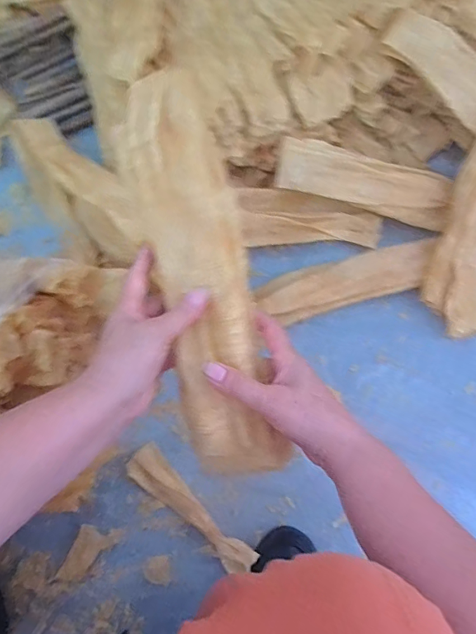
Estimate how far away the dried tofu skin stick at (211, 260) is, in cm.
37.9
